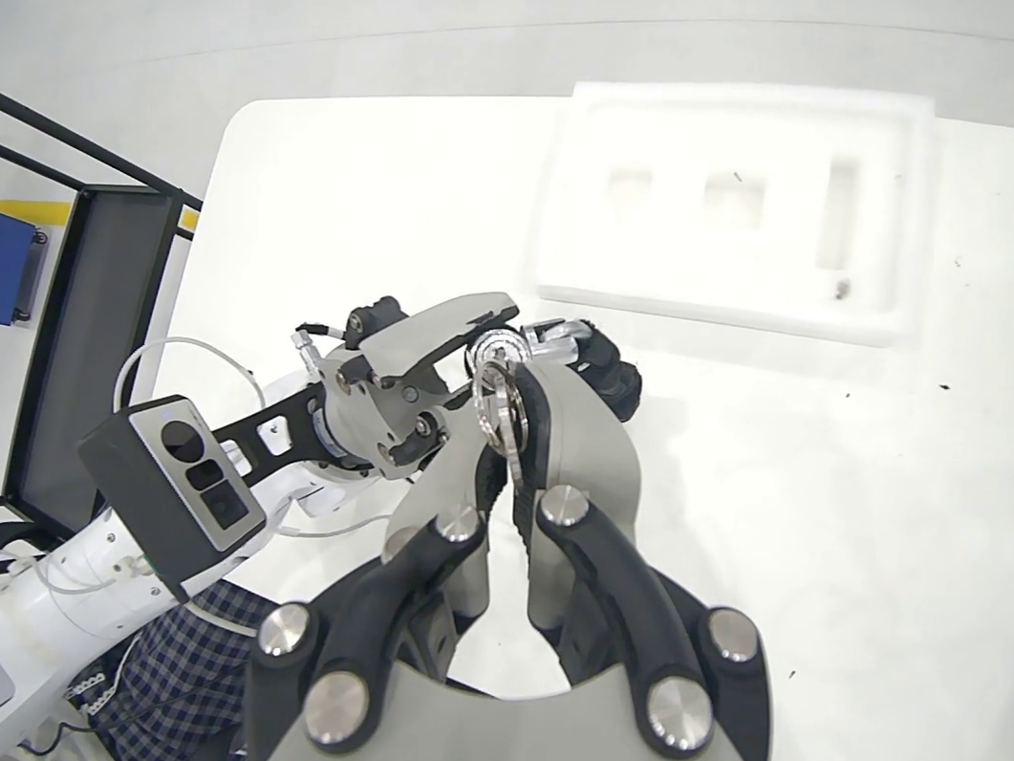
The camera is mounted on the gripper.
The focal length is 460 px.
(1) wondering how long the white foam tray at (732, 312) is
Solution: approx. 12.5 inches
(2) Need depth of the white foam tray at (732, 312) from the camera.
Solution: approx. 15.2 inches
(3) Determine whether the white foam tray at (732, 312) is wider than 19 inches. Return a boolean.
Solution: false
